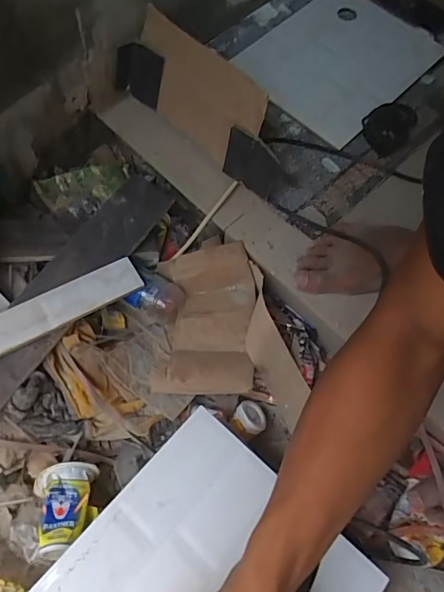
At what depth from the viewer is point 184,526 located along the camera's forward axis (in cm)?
46.5

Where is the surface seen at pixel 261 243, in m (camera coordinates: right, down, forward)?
(0.056, -0.076, 0.670)

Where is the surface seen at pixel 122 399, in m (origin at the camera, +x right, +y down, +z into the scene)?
(-0.125, 0.130, 0.588)

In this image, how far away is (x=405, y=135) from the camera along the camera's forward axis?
2.480 feet

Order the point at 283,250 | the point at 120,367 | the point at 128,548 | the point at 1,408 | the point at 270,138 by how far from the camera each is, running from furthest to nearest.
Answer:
the point at 270,138 → the point at 283,250 → the point at 120,367 → the point at 1,408 → the point at 128,548

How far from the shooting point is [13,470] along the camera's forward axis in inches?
21.73

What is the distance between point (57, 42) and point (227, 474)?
561 millimetres

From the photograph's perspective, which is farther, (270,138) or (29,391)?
(270,138)

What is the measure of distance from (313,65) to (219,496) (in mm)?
707

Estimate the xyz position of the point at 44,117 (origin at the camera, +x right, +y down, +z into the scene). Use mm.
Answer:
(-254, -256, 661)

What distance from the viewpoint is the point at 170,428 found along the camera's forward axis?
23.05 inches

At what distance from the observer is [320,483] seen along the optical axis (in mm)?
353

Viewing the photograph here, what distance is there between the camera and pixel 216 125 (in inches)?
27.10

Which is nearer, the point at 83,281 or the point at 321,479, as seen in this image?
the point at 321,479

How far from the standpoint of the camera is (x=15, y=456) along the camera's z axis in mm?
554

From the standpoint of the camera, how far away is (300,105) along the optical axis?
765 millimetres

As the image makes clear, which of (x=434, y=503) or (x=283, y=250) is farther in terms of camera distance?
(x=283, y=250)

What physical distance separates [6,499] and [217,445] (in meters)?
0.26

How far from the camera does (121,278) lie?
24.38 inches

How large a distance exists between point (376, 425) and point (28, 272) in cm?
47.6

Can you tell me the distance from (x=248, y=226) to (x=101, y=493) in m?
0.41

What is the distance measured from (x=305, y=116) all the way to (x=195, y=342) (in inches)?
16.33

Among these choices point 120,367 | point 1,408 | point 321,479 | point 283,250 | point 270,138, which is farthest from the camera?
point 270,138
